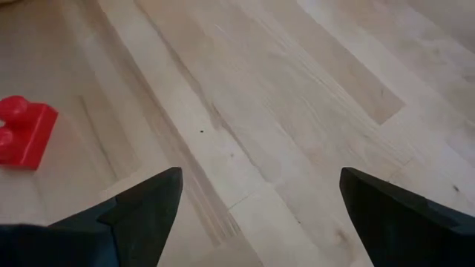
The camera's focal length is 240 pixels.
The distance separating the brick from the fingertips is 237 mm.
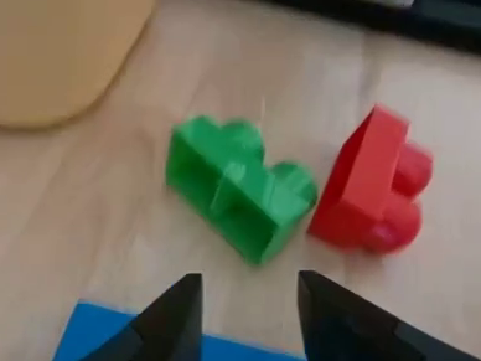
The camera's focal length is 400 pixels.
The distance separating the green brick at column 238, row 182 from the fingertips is 58 mm.
